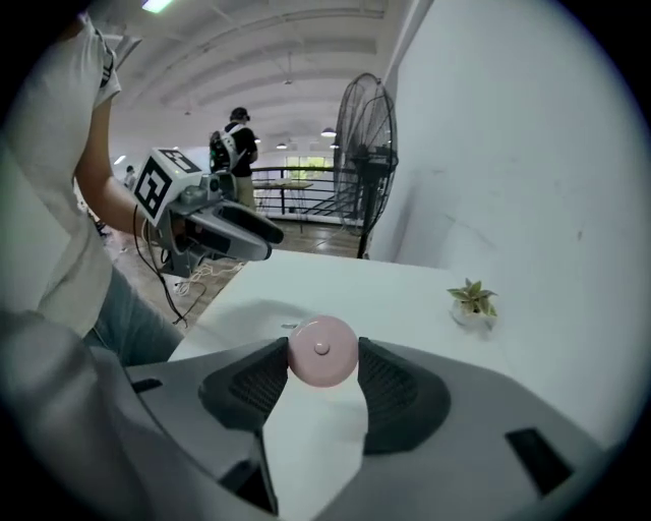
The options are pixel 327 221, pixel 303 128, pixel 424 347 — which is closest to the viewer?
pixel 424 347

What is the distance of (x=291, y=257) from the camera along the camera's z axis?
1.352 feet

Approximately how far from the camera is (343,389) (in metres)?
0.17

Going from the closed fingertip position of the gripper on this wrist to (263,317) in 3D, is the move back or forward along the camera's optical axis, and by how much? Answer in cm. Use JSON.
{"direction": "forward", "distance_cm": 14.5}

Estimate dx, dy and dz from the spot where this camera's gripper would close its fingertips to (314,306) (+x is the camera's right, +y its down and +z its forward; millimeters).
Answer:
(-11, 31, 175)

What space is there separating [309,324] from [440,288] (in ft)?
1.24

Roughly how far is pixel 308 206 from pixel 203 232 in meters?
2.80

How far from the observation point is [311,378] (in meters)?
0.09

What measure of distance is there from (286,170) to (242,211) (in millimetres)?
2599

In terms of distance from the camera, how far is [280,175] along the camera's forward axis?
2.36 m

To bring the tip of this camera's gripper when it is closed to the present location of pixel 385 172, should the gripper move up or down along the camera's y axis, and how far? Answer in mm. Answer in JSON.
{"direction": "up", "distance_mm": 459}

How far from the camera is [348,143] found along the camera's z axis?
2.111 ft

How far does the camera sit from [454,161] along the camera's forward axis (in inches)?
14.77

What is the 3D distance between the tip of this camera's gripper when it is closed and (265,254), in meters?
0.10

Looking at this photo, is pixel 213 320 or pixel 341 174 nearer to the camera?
pixel 213 320

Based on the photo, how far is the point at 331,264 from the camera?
39.7 cm

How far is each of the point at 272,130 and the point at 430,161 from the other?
15.647 ft

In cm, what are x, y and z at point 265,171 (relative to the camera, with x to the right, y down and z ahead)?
(-100.6, -155.6, 232.9)

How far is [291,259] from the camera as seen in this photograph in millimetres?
404

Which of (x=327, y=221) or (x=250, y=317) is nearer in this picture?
(x=250, y=317)

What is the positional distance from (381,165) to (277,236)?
0.64 m

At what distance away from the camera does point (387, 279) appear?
0.36 meters

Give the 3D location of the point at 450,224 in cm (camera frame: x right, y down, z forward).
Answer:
(41.2, -12.4, 41.7)

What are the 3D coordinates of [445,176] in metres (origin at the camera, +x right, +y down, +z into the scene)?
(0.442, -0.314, 0.437)

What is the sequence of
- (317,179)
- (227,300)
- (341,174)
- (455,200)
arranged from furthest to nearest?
(317,179)
(341,174)
(455,200)
(227,300)

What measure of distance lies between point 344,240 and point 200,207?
232.8cm

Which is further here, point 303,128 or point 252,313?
point 303,128
